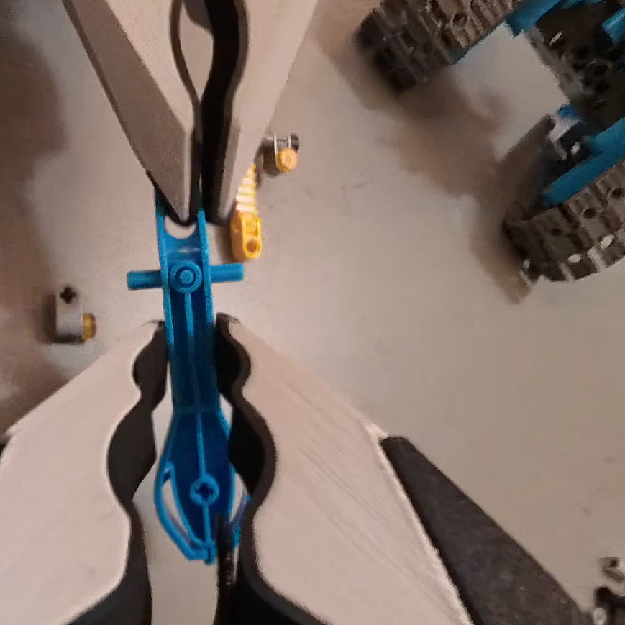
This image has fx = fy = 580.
viewer distance to the point at column 192, row 618	16.1 cm
distance from camera to the point at column 287, row 583	6.8 cm
the point at column 228, row 508 vs the point at column 87, row 21 farther	the point at column 228, row 508
lens-to-point at column 108, row 58 distance	12.0 cm
